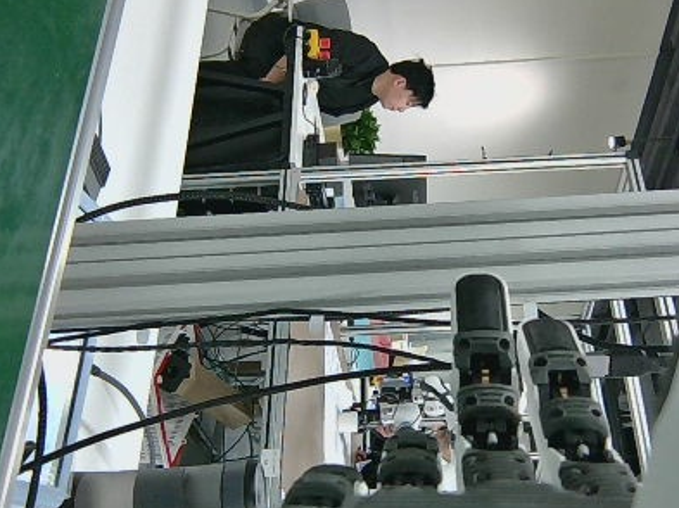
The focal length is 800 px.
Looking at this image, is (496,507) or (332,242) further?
(332,242)

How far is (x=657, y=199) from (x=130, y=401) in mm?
823

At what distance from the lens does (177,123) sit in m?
1.455

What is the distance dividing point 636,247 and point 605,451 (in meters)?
0.260

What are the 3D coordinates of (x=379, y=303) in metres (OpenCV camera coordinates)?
(0.022, 0.027, 0.445)

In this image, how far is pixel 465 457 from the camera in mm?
185

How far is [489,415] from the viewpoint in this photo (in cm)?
19.8

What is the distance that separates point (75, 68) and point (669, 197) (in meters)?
0.316

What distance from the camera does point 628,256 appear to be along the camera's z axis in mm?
436

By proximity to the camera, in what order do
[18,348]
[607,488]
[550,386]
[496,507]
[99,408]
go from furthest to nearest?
[99,408]
[18,348]
[550,386]
[607,488]
[496,507]

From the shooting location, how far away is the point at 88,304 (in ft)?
1.464

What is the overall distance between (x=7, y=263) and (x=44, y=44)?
100 millimetres

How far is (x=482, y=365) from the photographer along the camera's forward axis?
221 mm

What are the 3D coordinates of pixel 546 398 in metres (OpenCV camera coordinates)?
(0.058, 0.040, 0.219)

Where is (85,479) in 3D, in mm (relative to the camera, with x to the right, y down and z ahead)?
(-288, 258, 936)

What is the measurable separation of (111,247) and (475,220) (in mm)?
202

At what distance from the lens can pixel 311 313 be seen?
450mm

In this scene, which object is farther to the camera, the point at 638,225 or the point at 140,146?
the point at 140,146

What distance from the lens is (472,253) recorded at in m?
0.438

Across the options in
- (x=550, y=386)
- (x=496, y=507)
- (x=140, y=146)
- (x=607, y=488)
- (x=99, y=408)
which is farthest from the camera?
(x=140, y=146)

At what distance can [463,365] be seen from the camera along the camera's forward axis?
218 mm

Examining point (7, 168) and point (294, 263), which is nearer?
point (7, 168)

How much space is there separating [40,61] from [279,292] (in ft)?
0.556
